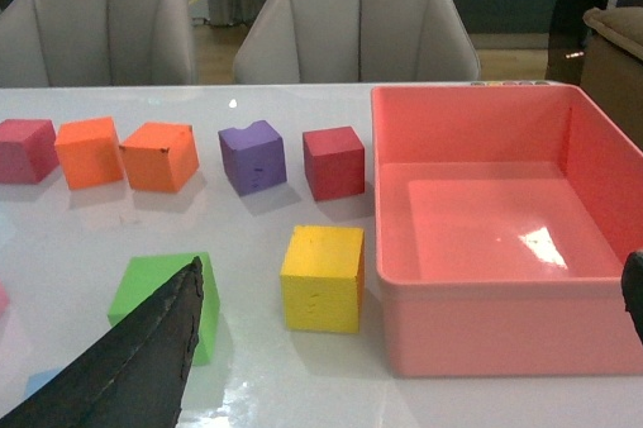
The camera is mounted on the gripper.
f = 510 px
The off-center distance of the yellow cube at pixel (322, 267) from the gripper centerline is 3 cm to the left.
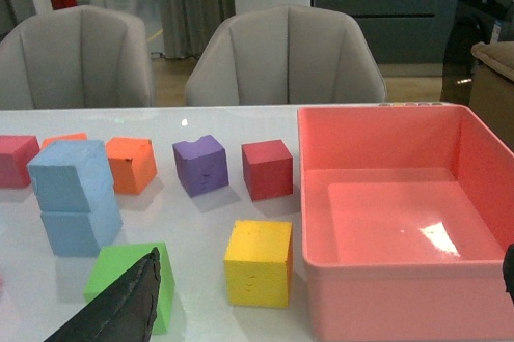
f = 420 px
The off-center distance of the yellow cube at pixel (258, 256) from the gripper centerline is 3 cm to the left.
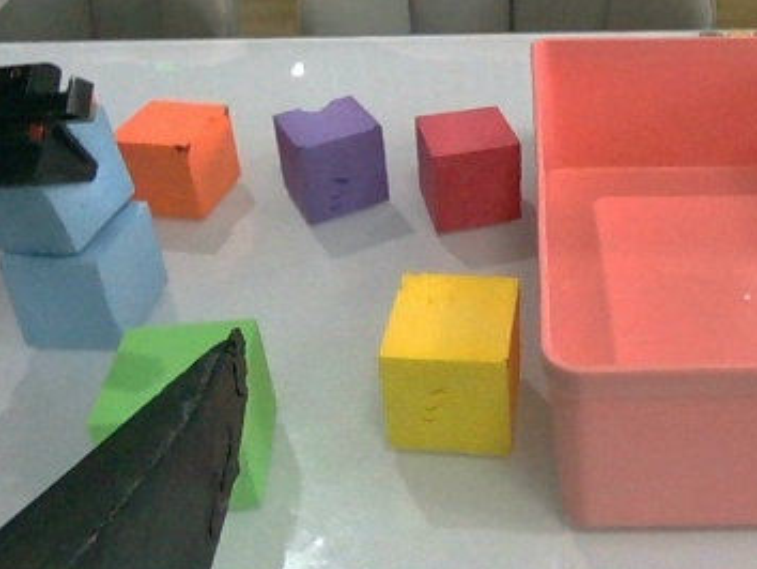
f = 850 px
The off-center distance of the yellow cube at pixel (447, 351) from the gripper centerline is 3 cm to the left.
